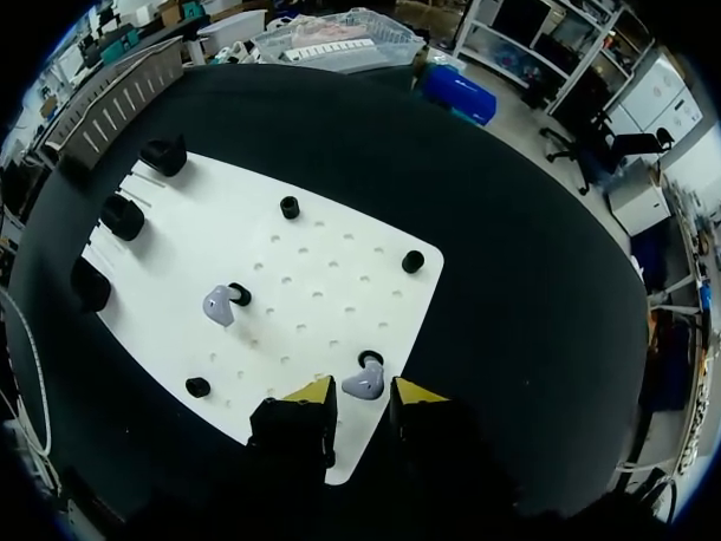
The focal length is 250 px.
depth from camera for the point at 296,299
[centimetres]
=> 13.6 centimetres
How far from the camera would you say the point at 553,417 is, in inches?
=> 5.1 inches
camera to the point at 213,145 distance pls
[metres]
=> 0.177 metres
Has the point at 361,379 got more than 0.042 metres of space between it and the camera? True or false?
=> true
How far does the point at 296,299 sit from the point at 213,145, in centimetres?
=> 16.8 centimetres
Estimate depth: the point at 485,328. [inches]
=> 5.8 inches
